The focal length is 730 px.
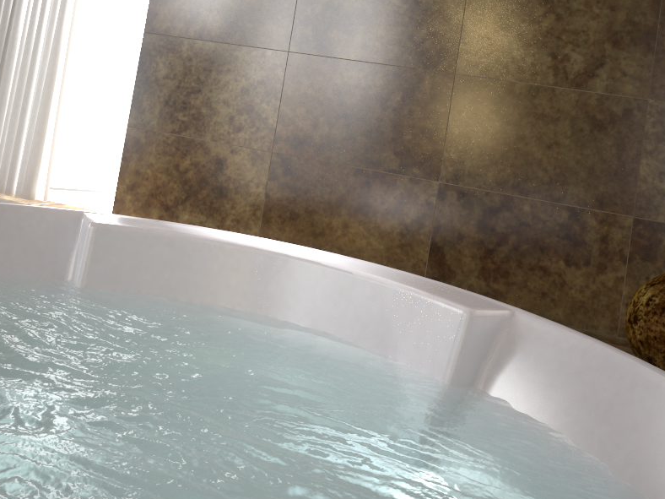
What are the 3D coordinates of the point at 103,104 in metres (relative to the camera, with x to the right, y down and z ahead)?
(-1.13, -0.70, 3.52)

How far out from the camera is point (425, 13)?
2.33m

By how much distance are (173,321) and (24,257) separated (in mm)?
392

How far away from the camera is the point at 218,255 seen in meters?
1.63

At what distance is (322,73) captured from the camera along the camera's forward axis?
2452 millimetres

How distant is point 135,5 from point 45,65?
93cm

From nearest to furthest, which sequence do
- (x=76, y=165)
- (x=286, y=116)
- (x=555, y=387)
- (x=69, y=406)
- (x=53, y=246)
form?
(x=69, y=406)
(x=555, y=387)
(x=53, y=246)
(x=286, y=116)
(x=76, y=165)

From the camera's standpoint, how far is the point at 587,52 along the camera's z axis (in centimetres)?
220

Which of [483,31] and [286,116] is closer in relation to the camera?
[483,31]

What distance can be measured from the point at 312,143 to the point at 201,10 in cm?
65

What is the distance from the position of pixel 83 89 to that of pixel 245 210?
1384 mm

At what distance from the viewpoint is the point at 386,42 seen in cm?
238

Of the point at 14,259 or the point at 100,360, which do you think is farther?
the point at 14,259

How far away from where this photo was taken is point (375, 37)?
93.9 inches

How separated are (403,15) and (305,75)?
0.40 meters

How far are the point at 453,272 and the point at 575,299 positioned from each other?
0.37 m

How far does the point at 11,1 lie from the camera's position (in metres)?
2.72

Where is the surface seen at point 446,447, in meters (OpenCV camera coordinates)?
(0.16, 0.27, 1.12)

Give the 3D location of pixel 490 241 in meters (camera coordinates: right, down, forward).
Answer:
(0.50, -0.03, 2.37)

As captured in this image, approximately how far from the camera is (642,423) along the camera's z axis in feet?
3.74

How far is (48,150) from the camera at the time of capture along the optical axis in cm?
278

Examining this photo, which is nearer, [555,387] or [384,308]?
[555,387]

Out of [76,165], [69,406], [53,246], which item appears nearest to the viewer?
[69,406]
